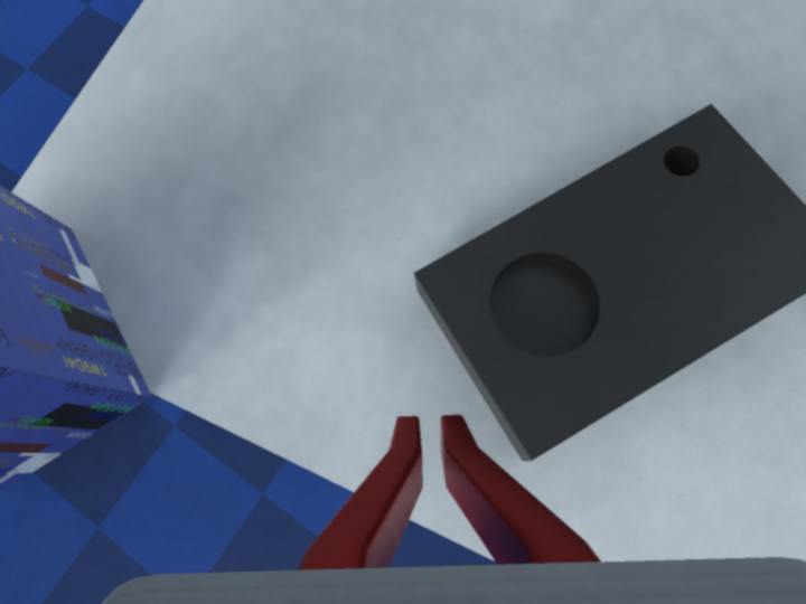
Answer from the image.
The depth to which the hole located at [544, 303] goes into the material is 8 mm.
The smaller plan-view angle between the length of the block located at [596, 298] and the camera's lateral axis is 30 deg.
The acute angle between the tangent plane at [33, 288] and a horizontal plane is 90 deg.
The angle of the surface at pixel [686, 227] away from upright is 90 deg.
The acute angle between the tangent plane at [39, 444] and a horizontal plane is 90 deg.
